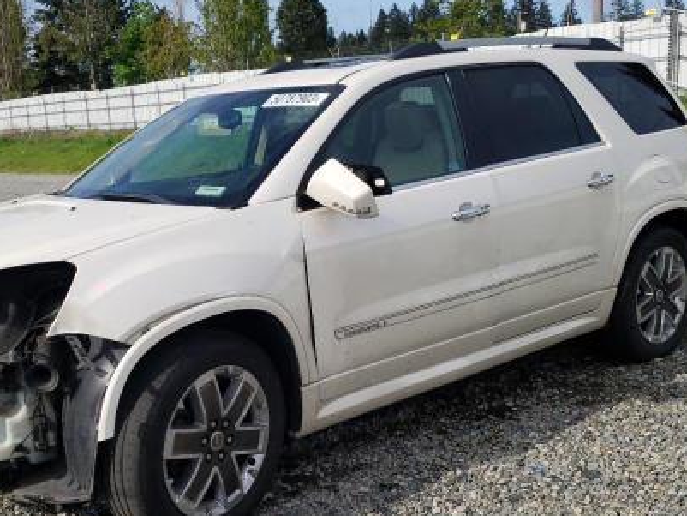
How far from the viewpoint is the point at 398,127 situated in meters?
4.47

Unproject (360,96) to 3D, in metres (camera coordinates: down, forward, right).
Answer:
(-0.74, 4.33, 0.08)

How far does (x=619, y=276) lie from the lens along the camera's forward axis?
215 inches

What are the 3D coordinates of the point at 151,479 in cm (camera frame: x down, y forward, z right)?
(82, 338, -71)

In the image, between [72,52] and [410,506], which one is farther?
[72,52]

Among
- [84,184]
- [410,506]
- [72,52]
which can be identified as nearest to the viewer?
[410,506]

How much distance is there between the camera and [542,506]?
12.9 feet

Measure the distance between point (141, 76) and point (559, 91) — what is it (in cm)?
7089

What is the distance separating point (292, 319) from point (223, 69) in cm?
5211

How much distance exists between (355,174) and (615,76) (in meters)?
2.46

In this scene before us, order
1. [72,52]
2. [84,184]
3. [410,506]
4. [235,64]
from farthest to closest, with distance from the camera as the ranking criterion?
[72,52], [235,64], [84,184], [410,506]

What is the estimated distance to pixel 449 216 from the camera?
4.41 m

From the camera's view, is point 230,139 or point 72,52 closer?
point 230,139

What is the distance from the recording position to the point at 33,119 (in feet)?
143

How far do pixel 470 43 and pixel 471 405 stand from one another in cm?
198

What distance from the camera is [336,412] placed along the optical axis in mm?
4064

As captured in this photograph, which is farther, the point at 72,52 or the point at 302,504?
the point at 72,52

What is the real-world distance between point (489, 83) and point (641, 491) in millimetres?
2168

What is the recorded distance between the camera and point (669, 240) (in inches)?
228

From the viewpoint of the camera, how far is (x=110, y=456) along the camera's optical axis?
3378 millimetres

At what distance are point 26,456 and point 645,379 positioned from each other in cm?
361

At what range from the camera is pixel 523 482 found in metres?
4.16

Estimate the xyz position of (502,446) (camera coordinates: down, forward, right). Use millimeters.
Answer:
(919, 4577, 773)
